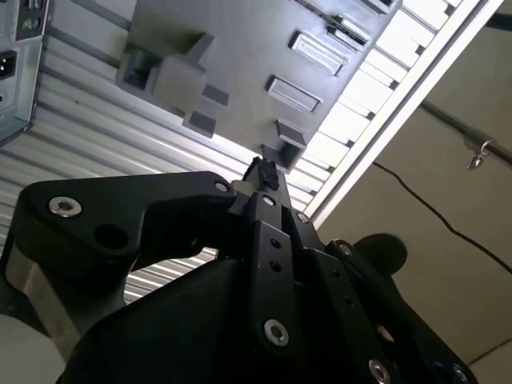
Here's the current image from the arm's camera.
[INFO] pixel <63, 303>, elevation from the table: 30 cm
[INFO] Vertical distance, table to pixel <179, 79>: 14 cm
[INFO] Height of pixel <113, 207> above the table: 28 cm
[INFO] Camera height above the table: 34 cm
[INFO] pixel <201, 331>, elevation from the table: 31 cm
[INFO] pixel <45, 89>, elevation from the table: 0 cm
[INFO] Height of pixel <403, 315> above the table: 29 cm
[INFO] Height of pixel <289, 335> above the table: 31 cm
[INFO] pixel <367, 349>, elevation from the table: 31 cm
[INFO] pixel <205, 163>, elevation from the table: 0 cm
